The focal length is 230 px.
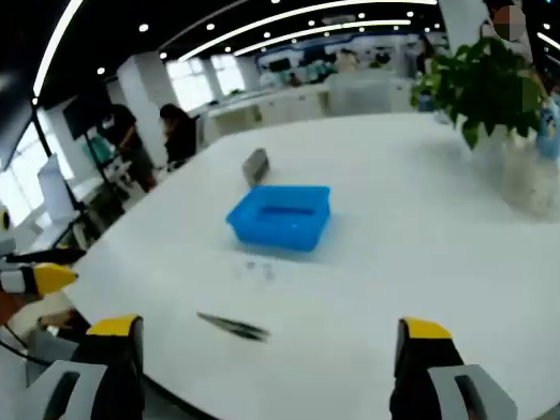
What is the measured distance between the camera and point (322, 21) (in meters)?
3.867

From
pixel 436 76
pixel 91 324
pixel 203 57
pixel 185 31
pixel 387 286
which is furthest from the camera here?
pixel 203 57

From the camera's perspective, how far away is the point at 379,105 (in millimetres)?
1339

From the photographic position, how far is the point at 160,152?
11.596 ft

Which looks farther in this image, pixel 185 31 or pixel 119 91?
pixel 119 91

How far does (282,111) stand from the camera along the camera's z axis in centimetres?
256.4

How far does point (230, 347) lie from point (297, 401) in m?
0.115

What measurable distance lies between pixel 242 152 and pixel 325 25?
5321mm

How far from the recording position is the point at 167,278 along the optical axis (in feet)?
1.279

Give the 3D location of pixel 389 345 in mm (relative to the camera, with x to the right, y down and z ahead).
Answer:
(128, 155, 206)

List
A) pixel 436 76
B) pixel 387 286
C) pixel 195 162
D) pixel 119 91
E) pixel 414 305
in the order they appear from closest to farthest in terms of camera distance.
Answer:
pixel 414 305 → pixel 387 286 → pixel 436 76 → pixel 195 162 → pixel 119 91

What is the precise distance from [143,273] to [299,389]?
39.3cm

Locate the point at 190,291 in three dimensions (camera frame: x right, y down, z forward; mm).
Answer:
(-151, 141, 349)

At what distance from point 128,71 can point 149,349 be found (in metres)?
4.135

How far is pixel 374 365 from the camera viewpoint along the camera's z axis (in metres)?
0.192

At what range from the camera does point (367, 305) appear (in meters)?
0.259

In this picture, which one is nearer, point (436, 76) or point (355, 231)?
point (355, 231)

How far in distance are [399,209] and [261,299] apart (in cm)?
29.6

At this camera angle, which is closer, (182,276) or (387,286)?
(387,286)

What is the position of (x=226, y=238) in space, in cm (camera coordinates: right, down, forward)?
(-10.7, 5.8, 45.1)

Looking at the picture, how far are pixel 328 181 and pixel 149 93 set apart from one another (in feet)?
12.266

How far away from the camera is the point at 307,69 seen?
14.438 ft

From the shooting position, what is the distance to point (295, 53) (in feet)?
14.503
